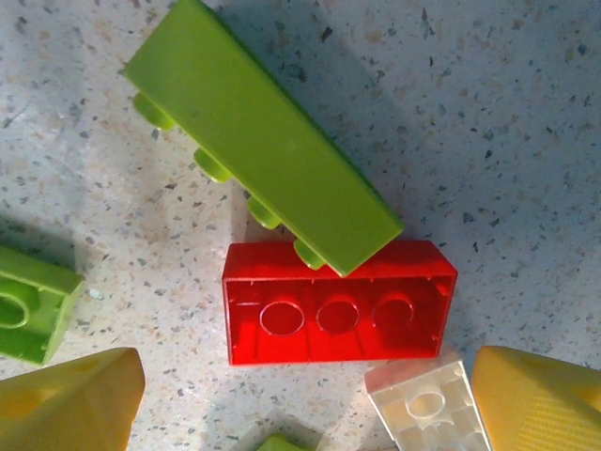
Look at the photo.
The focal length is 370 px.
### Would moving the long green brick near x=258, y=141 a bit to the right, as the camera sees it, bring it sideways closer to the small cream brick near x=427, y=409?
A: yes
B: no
A

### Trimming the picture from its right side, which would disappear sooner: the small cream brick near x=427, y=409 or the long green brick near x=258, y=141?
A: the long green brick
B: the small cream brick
B

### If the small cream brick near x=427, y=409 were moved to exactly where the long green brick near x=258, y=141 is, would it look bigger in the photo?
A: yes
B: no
A

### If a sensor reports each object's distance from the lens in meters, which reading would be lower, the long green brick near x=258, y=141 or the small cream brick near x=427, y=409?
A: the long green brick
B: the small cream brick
A

